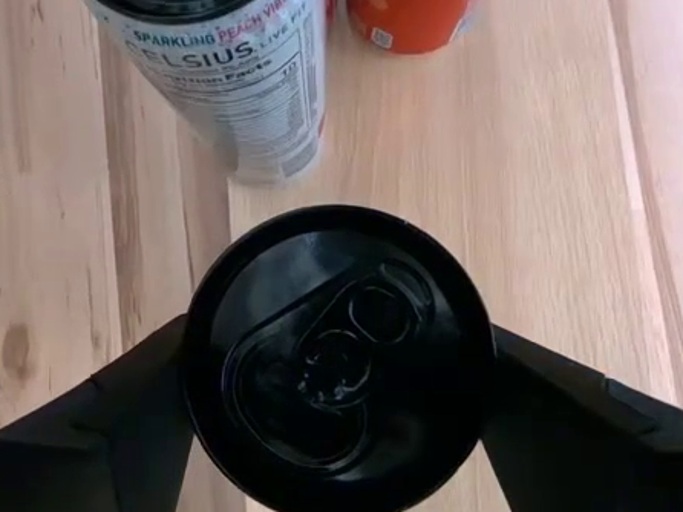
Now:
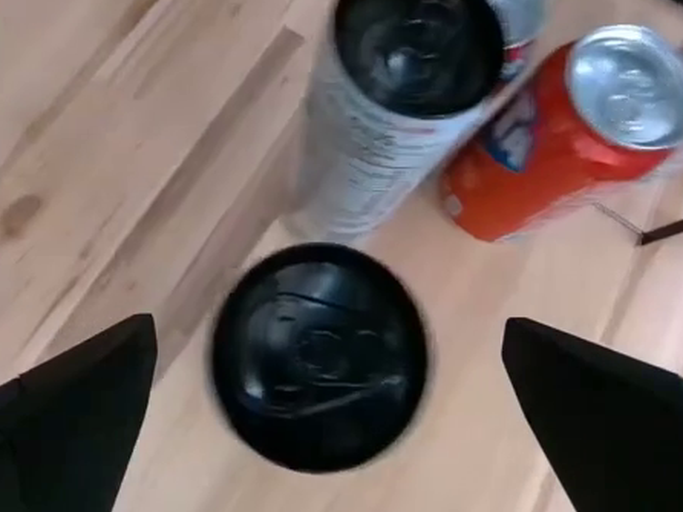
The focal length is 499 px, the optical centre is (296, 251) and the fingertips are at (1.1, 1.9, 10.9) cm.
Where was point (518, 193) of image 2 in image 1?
out of view
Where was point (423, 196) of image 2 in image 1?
[345, 52]
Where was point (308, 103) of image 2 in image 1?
[141, 71]
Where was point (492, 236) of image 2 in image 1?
[443, 38]
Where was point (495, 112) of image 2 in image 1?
out of view
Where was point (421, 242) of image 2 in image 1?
[376, 97]
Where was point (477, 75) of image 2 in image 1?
out of view
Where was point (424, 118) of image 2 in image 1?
out of view
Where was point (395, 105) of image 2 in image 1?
[217, 4]
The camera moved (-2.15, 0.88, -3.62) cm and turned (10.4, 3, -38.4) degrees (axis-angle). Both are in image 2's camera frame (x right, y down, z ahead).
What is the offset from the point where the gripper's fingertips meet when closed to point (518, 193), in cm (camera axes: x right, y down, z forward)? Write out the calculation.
In image 1: out of view, so can't triangulate
Estimated depth ≈ 23.6 cm
Right of the camera = (x - centre x) * depth / focal length = (518 - 296) * 23.6 / 499 = 10.5 cm
Down from the camera = (y - centre y) * depth / focal length = (193 - 251) * 23.6 / 499 = -2.7 cm
Offset = (right, down, depth) - fingertips = (10.5, -2.7, 23.6) - (1.1, 1.9, 10.9) = (9.4, -4.6, 12.7) cm
Between the fingers? no
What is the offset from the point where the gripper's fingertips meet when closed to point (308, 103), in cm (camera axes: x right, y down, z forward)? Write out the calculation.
In image 1: (141, 71)
Lens distortion: small
With the camera's turn undone = (141, 71) rotated by (-10.4, -3, 38.4) degrees = (235, 99)
Disparity in x = 235 - 308 = -73 px
Pixels from centre = 235 - 296 = -61 px
Depth = (focal length * move right - pixels from centre * move ahead) / disparity = (499 * (-2.15) - (-61) * (-3.62)) / (-73) = (-1072.85 - 220.82) / (-73) = -1293.67 / (-73) = 17.7 cm
Right of the camera = (x - centre x) * depth / focal length = (308 - 296) * 17.7 / 499 = 0.4 cm
Down from the camera = (y - centre y) * depth / focal length = (103 - 251) * 17.7 / 499 = -5.2 cm
Offset = (right, down, depth) - fingertips = (0.4, -5.2, 17.7) - (1.1, 1.9, 10.9) = (-0.7, -7.1, 6.8) cm
Between the fingers? no
